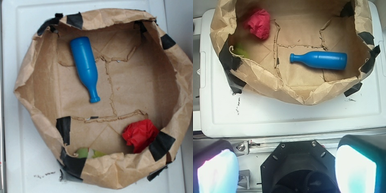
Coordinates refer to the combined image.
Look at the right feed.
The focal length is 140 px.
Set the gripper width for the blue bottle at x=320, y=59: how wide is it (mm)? About 34 millimetres across.
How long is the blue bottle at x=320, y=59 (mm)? Around 111 millimetres long.
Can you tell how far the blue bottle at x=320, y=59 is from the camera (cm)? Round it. It's 26 centimetres away.
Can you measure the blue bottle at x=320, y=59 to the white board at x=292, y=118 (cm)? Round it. The distance is about 13 centimetres.
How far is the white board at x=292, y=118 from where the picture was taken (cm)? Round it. It's roughly 28 centimetres from the lens.
